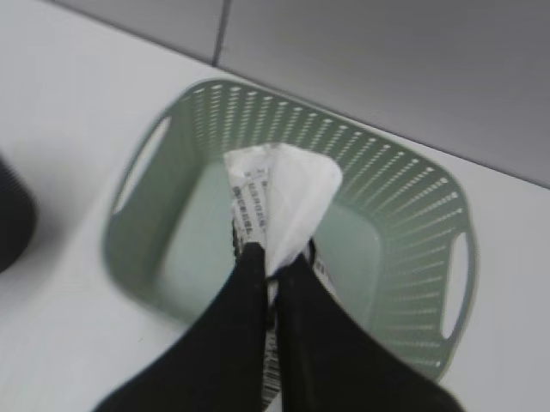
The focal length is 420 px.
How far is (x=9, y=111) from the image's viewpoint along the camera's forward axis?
0.309m

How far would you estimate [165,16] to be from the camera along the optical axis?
1.146 ft

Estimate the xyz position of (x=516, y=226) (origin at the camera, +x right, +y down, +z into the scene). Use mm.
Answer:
(200, 30, 353)

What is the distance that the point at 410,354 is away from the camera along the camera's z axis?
0.829 ft

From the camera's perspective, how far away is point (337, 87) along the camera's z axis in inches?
14.56

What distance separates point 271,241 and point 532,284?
31.4 centimetres

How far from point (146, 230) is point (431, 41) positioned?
0.237 m

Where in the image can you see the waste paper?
(283, 196)

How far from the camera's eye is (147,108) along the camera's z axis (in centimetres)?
33.1

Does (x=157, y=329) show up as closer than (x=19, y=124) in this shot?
Yes

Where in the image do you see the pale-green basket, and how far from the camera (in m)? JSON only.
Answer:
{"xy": [404, 164], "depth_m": 0.280}

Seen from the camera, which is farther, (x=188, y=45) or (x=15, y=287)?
(x=188, y=45)

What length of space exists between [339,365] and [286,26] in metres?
0.305

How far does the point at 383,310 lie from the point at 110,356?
0.182m

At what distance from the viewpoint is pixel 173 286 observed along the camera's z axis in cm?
28.6

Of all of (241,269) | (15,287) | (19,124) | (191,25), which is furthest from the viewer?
(191,25)

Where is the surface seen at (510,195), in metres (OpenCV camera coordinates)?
(0.199, 0.004, 0.363)

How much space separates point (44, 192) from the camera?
0.293 m

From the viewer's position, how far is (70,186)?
0.977 ft
